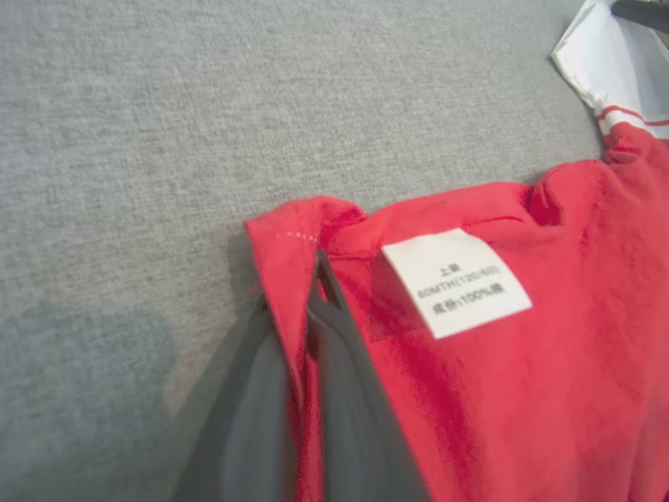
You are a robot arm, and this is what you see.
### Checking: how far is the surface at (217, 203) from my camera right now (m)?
about 0.090m

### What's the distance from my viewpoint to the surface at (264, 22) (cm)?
about 11.5cm

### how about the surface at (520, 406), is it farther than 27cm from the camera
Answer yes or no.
no

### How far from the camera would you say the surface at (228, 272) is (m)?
about 0.087m

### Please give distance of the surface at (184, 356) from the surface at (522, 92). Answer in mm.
about 200mm

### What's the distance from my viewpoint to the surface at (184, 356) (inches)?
about 3.1in

